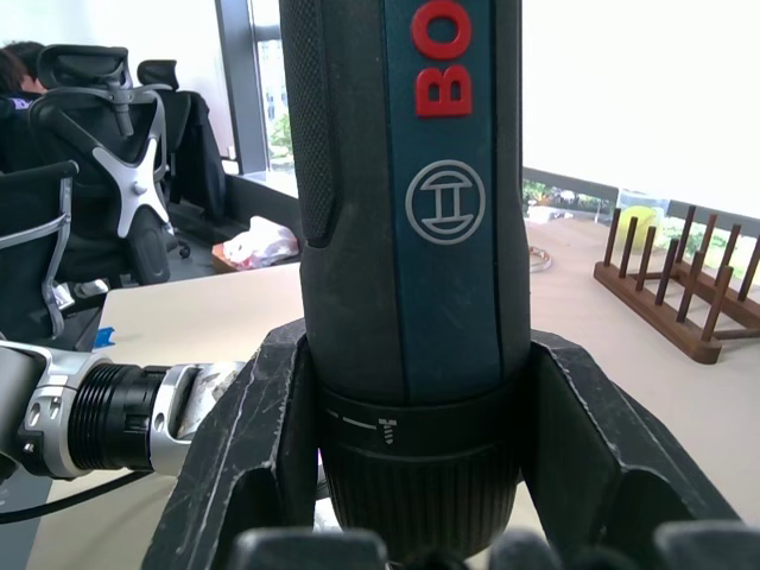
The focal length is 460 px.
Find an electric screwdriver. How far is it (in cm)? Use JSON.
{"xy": [405, 86], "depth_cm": 6.1}
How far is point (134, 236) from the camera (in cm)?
144.9
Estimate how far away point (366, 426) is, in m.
0.073
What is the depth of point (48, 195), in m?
0.934
